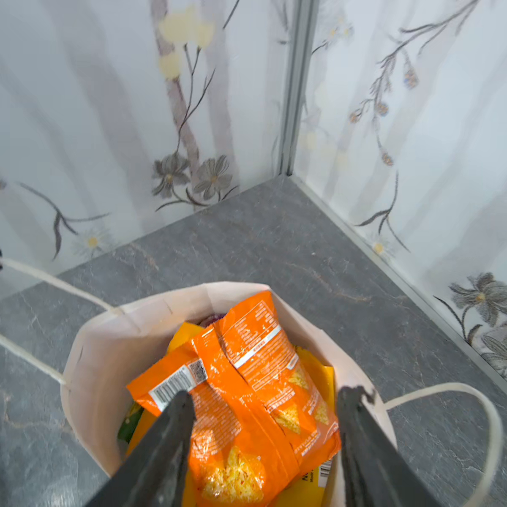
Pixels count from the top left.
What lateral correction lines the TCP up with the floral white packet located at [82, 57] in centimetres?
Floral white packet not visible
Point to a yellow packet.
[316, 368]
